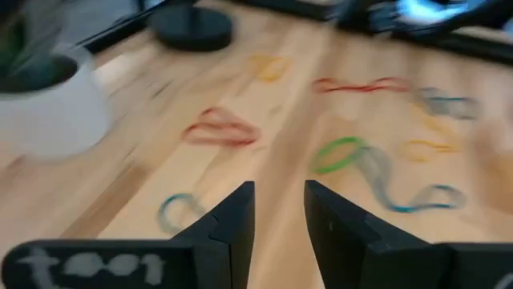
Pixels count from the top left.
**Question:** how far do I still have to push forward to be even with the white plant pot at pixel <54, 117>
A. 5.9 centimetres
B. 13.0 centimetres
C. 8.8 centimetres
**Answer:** B

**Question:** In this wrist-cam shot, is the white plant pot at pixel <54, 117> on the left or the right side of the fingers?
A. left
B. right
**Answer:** A

